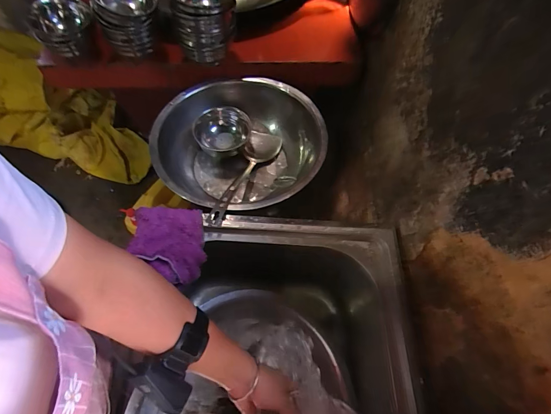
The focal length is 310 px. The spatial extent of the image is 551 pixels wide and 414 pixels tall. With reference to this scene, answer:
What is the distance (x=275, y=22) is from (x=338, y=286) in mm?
660

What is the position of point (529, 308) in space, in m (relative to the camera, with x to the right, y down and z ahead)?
(0.248, 0.100, 0.329)

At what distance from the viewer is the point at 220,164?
2.485 ft

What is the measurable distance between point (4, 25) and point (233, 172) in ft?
5.022

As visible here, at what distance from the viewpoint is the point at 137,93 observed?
133.0cm

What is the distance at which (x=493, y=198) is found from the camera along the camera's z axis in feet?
1.219

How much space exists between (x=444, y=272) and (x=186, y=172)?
557 mm

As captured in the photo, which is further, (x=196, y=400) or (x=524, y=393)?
(x=196, y=400)

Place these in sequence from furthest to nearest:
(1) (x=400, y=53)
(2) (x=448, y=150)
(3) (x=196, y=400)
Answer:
(1) (x=400, y=53) → (3) (x=196, y=400) → (2) (x=448, y=150)

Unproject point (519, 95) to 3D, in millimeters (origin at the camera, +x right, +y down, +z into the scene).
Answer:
(245, -113, 337)

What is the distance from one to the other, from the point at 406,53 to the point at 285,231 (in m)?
0.387

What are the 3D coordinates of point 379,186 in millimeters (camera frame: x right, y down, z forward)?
(227, -45, 714)

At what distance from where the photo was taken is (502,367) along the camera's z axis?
1.191 feet

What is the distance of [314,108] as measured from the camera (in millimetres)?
715

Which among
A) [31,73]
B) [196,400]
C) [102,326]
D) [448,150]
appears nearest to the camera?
[102,326]

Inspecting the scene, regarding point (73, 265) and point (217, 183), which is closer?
point (73, 265)

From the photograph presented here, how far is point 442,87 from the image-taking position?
1.568 ft

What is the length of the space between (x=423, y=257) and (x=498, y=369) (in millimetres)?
185

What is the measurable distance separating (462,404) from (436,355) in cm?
6.7

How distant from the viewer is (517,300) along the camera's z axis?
34.5 centimetres

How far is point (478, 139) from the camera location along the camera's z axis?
39.6 centimetres

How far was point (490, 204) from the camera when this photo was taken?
375 mm

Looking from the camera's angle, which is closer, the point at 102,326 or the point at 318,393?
the point at 102,326
